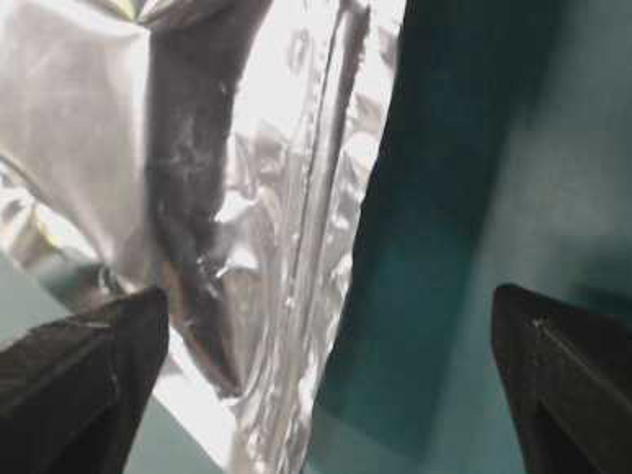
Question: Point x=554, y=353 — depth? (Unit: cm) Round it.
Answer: About 12 centimeters from the camera.

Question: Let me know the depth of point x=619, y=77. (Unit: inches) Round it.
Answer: 6 inches, roughly.

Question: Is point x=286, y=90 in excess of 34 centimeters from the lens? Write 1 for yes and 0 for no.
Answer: 0

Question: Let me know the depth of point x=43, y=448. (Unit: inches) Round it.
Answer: I'd say 5 inches.

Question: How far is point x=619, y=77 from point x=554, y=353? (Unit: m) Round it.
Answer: It comes to 0.05 meters.

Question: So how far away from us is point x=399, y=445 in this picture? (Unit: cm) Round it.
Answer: About 20 centimeters.

